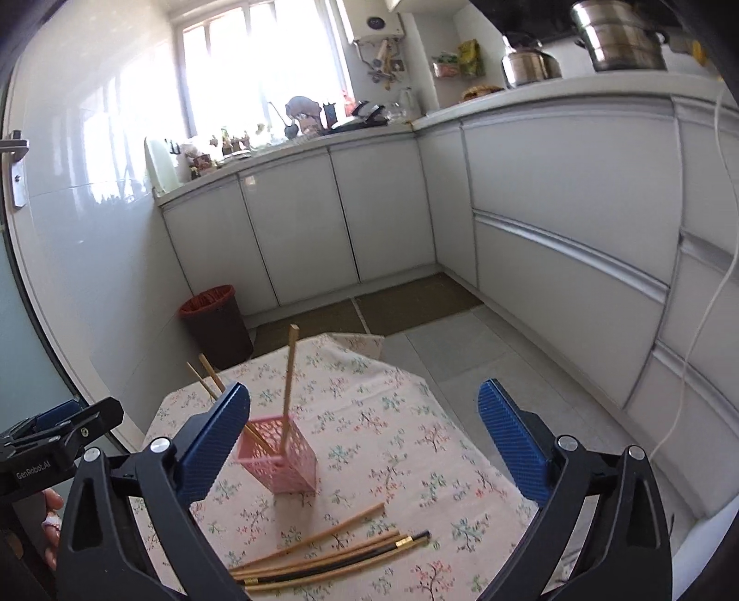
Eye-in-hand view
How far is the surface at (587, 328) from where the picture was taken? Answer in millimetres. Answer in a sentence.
Looking through the camera, the surface at (587, 328) is about 526 mm away.

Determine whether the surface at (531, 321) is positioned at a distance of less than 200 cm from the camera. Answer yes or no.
yes

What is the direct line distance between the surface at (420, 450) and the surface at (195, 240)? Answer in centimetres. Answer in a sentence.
The direct distance between the surface at (420, 450) and the surface at (195, 240) works out to 120.1 cm.

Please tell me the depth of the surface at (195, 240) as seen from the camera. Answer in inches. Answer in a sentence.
The z-distance from the camera to the surface at (195, 240) is 42.4 in.

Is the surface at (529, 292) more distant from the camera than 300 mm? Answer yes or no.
yes

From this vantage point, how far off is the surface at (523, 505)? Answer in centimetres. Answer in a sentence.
From the lens, the surface at (523, 505) is about 25.1 cm away.

